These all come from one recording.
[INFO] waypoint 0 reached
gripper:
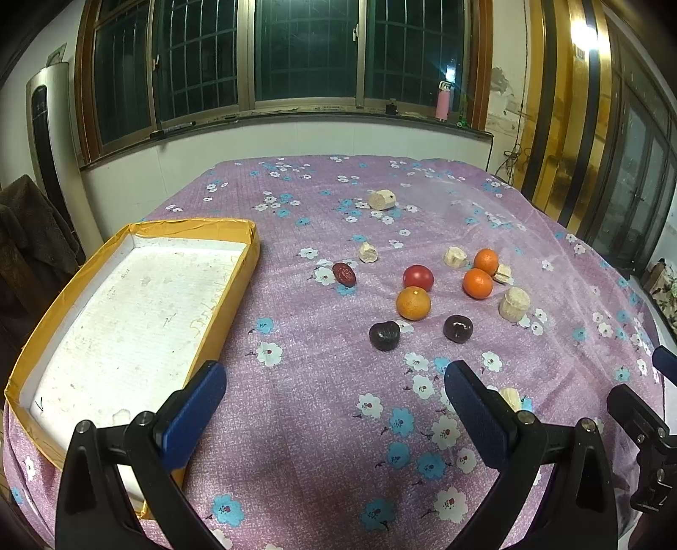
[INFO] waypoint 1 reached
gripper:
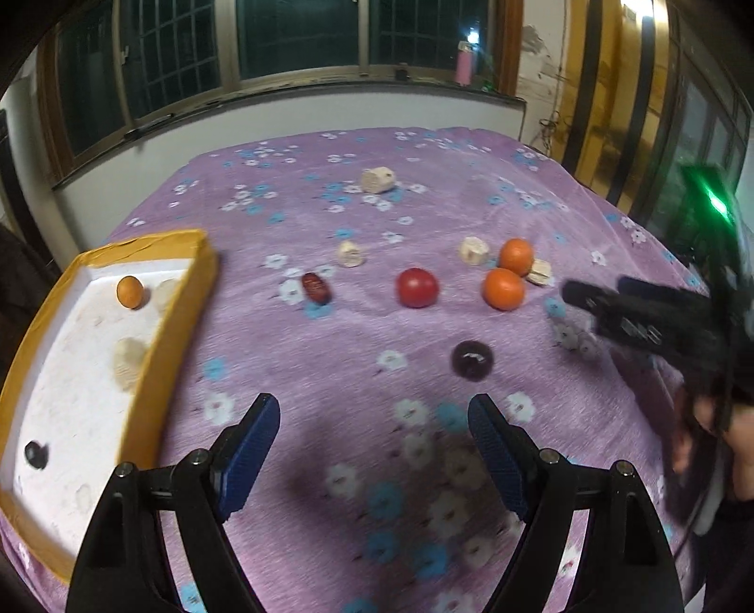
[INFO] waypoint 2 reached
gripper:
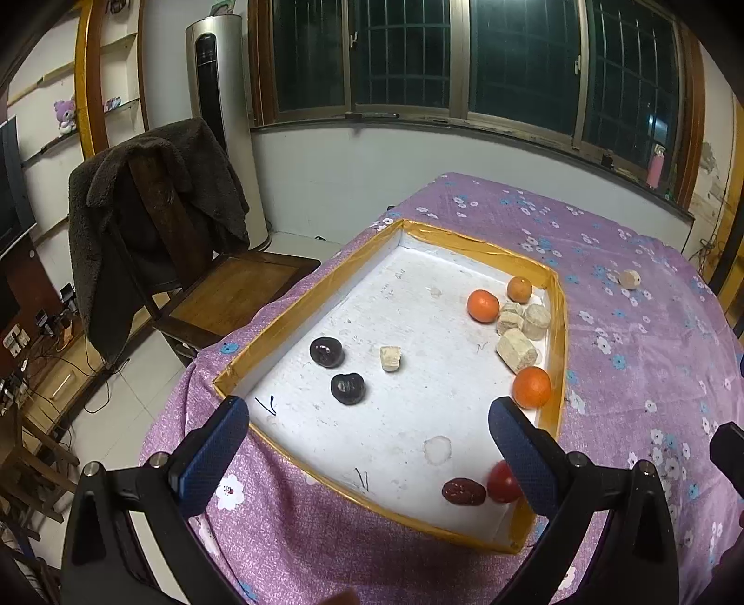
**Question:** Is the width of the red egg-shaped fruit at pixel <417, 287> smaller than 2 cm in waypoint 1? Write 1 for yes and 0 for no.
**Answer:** 0

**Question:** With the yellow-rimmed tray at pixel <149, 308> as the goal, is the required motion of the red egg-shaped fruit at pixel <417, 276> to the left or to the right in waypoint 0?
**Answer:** Left.

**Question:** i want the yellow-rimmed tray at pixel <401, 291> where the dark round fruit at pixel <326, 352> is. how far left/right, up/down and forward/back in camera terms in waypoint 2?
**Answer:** 7 cm to the left, then 6 cm down, then 9 cm back.

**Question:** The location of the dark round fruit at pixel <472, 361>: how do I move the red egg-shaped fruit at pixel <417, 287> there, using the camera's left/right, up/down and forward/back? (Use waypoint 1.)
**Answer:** 3 cm to the right, then 5 cm down, then 3 cm back.

